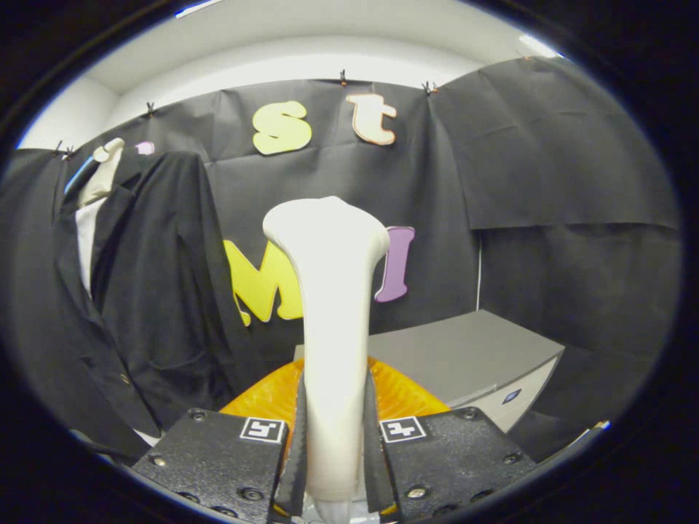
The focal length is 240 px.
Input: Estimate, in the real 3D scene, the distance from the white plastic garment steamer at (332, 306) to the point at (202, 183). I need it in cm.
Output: approx 33.8 cm
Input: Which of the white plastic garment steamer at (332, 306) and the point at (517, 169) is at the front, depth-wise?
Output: The white plastic garment steamer at (332, 306) is in front.
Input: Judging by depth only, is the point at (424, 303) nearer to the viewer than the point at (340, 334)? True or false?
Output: false
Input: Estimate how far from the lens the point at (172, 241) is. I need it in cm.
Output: It's about 25.6 cm away.
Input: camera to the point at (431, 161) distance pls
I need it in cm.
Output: It's 80.5 cm away.
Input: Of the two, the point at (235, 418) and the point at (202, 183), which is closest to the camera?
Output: The point at (235, 418) is closer to the camera.
